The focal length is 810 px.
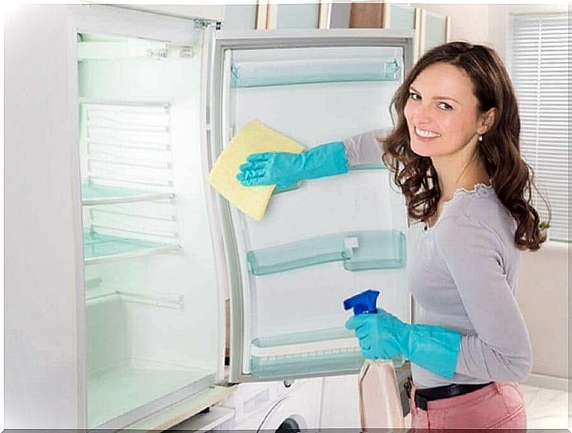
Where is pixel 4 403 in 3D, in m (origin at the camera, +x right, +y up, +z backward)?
(-0.53, -0.35, -1.53)

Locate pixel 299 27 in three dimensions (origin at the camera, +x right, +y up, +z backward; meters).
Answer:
(0.03, 0.44, -1.90)

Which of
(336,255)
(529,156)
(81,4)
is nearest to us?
(81,4)

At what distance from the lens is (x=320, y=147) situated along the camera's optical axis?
1.82 metres

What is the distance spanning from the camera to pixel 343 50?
1.78 meters

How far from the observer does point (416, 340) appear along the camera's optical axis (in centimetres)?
156

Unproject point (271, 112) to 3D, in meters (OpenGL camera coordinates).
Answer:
(-0.03, 0.23, -1.82)

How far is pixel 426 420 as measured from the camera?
1619 mm

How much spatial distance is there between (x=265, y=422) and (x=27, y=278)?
3.02 feet

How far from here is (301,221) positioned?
185cm

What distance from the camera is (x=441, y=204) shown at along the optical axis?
168 cm

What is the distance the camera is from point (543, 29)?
206 centimetres

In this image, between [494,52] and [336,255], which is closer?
[494,52]

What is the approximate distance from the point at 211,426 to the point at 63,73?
954 mm

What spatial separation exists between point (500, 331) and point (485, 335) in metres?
0.03

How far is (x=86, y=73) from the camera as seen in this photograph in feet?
6.38

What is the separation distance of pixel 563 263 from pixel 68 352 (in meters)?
1.44

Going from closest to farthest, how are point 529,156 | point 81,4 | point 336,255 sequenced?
1. point 81,4
2. point 336,255
3. point 529,156

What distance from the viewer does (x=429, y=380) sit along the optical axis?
1609 millimetres

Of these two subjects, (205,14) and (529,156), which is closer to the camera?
(205,14)

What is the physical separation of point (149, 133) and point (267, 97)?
0.37 m

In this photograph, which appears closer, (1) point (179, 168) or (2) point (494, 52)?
(2) point (494, 52)

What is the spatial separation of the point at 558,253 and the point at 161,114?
119 cm
